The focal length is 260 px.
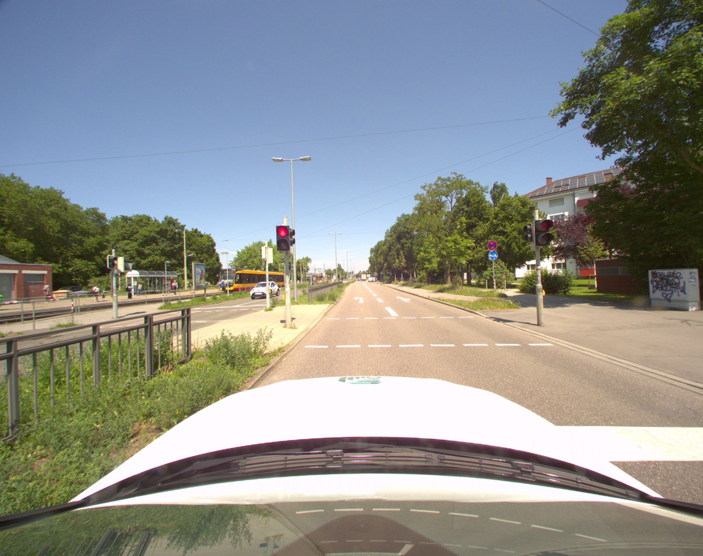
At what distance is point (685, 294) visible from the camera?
8.82 meters

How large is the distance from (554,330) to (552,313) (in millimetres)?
2826

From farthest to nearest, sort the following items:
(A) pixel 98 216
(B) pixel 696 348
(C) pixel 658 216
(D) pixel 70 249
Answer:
(A) pixel 98 216
(D) pixel 70 249
(C) pixel 658 216
(B) pixel 696 348

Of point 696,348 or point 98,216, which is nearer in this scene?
point 696,348

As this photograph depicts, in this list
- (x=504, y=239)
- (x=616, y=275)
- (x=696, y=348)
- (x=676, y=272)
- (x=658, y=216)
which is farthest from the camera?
(x=504, y=239)

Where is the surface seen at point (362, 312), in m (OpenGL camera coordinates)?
(0.27, -1.55, -11.60)

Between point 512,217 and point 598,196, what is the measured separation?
56.0 feet

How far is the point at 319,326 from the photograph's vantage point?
846cm

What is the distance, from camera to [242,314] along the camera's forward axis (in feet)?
40.8

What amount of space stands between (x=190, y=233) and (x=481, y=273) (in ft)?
218

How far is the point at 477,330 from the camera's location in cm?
737

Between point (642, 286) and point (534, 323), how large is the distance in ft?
27.9

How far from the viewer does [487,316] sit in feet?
31.6

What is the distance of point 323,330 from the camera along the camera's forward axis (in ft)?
25.0

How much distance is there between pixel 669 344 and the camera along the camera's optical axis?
527 centimetres

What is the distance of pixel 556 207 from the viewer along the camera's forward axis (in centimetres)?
4392

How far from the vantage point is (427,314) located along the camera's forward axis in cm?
1053

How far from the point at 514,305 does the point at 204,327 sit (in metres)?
11.6

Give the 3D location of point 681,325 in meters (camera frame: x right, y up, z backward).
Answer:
(8.06, -1.20, -6.52)

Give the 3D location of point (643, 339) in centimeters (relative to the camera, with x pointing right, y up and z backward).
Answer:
(619, -133, -567)

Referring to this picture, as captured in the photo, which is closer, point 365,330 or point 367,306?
point 365,330

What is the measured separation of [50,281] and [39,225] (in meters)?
38.6

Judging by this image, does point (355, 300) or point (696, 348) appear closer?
point (696, 348)
